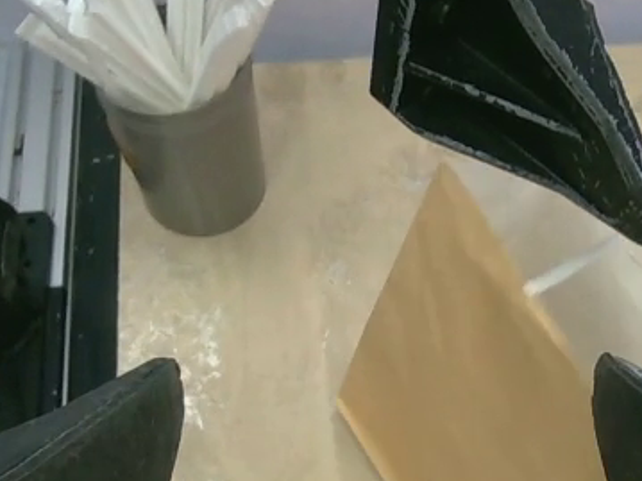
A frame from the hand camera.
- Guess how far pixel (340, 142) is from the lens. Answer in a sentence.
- From where the picture was taken, pixel (340, 142) is about 659 millimetres away.
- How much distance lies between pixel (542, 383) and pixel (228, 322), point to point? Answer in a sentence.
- As the crow flies, pixel (542, 383) to pixel (228, 322) is 335 millimetres.
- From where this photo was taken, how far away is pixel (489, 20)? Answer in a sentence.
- Pixel (489, 20) appears at a camera distance of 168 millimetres.
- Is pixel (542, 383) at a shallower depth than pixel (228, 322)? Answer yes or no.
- Yes
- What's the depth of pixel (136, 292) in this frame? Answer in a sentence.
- The camera sees pixel (136, 292) at a depth of 584 millimetres.
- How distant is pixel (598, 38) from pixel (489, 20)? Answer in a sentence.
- The Euclidean distance from pixel (489, 20) to pixel (598, 38) measures 26 millimetres.
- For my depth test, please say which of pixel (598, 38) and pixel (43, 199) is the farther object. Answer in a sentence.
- In this photo, of pixel (598, 38) and pixel (43, 199), the more distant one is pixel (43, 199).
